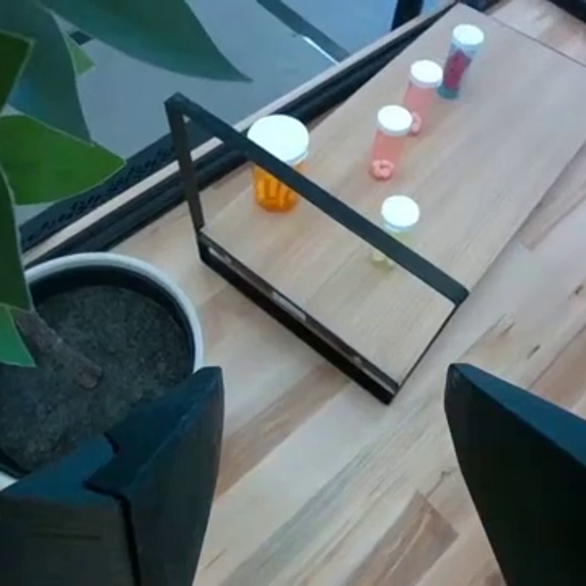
In the image from the wrist camera, what shift lines the gripper up on the bottle at pixel column 396, row 116?
Right by 7 cm, up by 5 cm.

Left or right of the gripper: the round white cap at pixel column 279, row 132?
Left.

To point my fingers straight at the round white cap at pixel column 279, row 132, up or down in my image?
Up.

Where does the white pot at pixel column 91, row 259 sit, left or right, with respect to the gripper?
Left.

